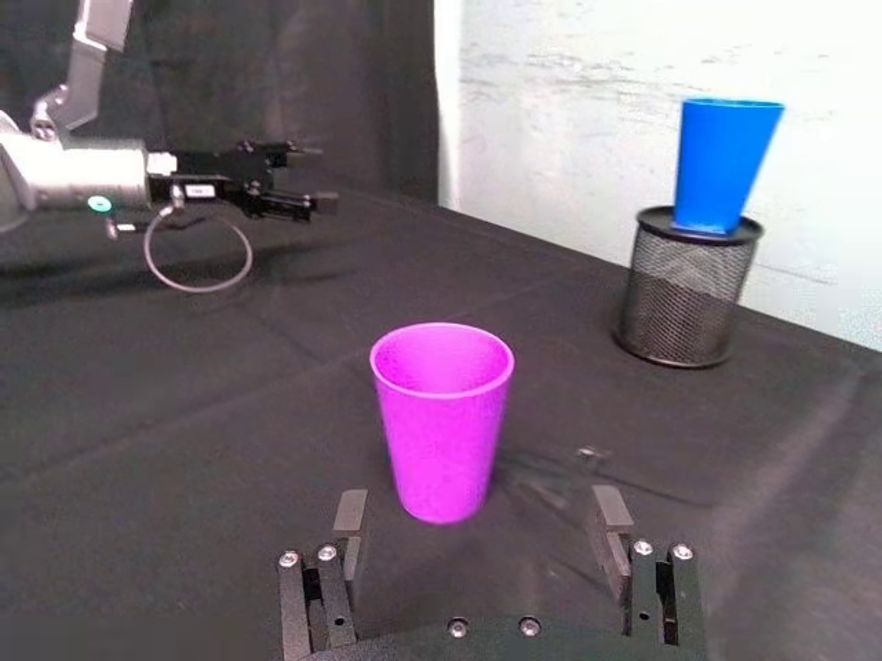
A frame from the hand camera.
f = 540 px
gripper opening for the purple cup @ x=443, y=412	5.4 cm
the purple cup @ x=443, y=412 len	9.5 cm
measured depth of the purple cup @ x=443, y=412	21.7 cm
